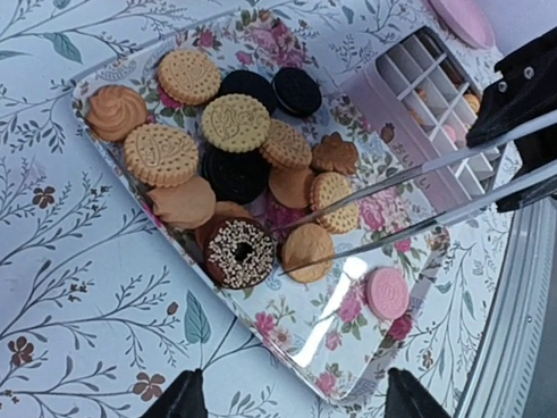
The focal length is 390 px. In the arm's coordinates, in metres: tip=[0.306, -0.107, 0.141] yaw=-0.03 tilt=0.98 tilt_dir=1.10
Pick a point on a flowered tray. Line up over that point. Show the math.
Flowered tray: pixel (319, 326)
Going straight down, the gripper lands at: (168, 362)
Error right in the image ≈ 0.106 m
Error up in the image ≈ 0.027 m
Image right, in the arm's axes = (cos(yaw), sin(yaw)) = (cos(-0.03), sin(-0.03)) = (1.000, -0.030)
Image up, in the arm's axes = (-sin(yaw), cos(yaw)) = (0.030, 1.000)
Move = error right * image right + error up * image up = 0.106 * (1.000, -0.030) + 0.027 * (0.030, 1.000) = (0.107, 0.024) m
Goal = tip + move = (0.306, -0.107) + (0.107, 0.024) = (0.413, -0.083) m
Distance to move = sqrt(0.107^2 + 0.024^2) = 0.110 m
Already lined up (within 0.02 m)? 0.110 >= 0.02, so no
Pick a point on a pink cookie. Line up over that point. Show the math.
Pink cookie: pixel (387, 292)
Going straight down, the gripper lands at: (168, 362)
Error right in the image ≈ 0.170 m
Error up in the image ≈ 0.055 m
Image right, in the arm's axes = (cos(yaw), sin(yaw)) = (cos(-0.03), sin(-0.03)) = (1.000, -0.030)
Image up, in the arm's axes = (-sin(yaw), cos(yaw)) = (0.030, 1.000)
Move = error right * image right + error up * image up = 0.170 * (1.000, -0.030) + 0.055 * (0.030, 1.000) = (0.172, 0.050) m
Goal = tip + move = (0.306, -0.107) + (0.172, 0.050) = (0.478, -0.057) m
Distance to move = sqrt(0.172^2 + 0.050^2) = 0.179 m
Already lined up (within 0.02 m)? 0.179 >= 0.02, so no
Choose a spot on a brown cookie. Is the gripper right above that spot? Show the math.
Brown cookie: pixel (335, 156)
Going straight down, the gripper lands at: (168, 362)
Error right in the image ≈ 0.123 m
Error up in the image ≈ 0.166 m
Image right, in the arm's axes = (cos(yaw), sin(yaw)) = (cos(-0.03), sin(-0.03)) = (1.000, -0.030)
Image up, in the arm's axes = (-sin(yaw), cos(yaw)) = (0.030, 1.000)
Move = error right * image right + error up * image up = 0.123 * (1.000, -0.030) + 0.166 * (0.030, 1.000) = (0.128, 0.162) m
Goal = tip + move = (0.306, -0.107) + (0.128, 0.162) = (0.434, 0.055) m
Distance to move = sqrt(0.128^2 + 0.162^2) = 0.206 m
Lined up (within 0.02 m)? 0.206 >= 0.02, so no
